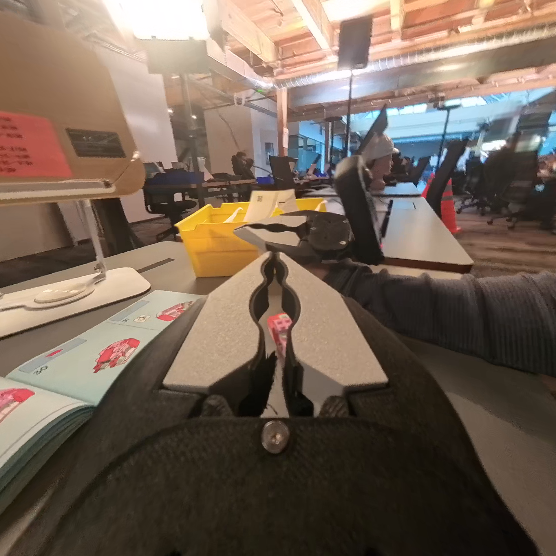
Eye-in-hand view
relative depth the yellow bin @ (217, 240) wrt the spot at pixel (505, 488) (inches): 10.3
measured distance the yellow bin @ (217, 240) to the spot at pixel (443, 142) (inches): 244.1
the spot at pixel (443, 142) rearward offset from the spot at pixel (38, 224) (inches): 67.0
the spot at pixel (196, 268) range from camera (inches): 16.8
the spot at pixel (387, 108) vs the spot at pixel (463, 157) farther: spot at pixel (463, 157)
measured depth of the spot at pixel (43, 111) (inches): 12.9
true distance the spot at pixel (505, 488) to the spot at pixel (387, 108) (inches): 40.9
